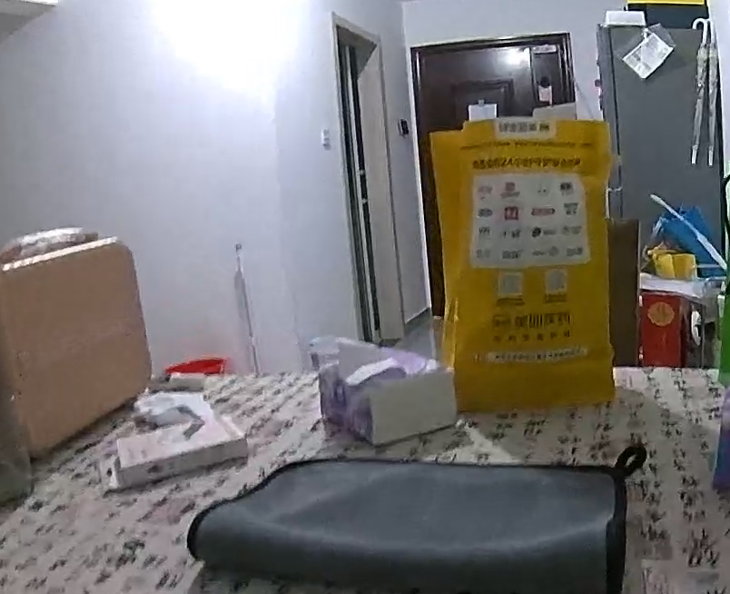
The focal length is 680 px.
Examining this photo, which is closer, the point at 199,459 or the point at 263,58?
the point at 199,459

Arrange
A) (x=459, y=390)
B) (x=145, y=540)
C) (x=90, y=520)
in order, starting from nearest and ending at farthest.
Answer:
(x=145, y=540), (x=90, y=520), (x=459, y=390)

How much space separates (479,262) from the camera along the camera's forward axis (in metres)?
0.661

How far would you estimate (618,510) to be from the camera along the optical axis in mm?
408

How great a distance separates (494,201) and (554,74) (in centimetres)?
440.6

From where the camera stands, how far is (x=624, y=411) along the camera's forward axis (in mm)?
653

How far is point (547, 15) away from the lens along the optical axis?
449.9 cm

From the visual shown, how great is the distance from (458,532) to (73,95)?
142.97 inches

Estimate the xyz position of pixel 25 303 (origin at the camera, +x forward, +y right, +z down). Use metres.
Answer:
(0.710, -0.390, -0.011)

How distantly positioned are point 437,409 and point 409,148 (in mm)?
4412

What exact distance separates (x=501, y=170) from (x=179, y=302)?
287.2cm

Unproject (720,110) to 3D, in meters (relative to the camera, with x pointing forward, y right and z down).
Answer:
(2.763, 1.588, -0.955)

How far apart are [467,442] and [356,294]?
330.3 centimetres

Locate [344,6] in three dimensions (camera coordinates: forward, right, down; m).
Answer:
(3.844, -0.168, -1.779)

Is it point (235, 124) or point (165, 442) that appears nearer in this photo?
point (165, 442)

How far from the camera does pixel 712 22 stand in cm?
269.0

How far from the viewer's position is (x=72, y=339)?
782mm

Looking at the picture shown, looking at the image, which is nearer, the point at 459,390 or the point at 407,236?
the point at 459,390

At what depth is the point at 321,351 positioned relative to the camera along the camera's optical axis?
2.318 feet

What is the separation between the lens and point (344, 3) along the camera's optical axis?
3848mm

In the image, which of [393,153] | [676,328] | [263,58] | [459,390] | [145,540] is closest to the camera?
[145,540]

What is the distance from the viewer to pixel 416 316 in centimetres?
489.7

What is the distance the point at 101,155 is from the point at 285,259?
1217 mm
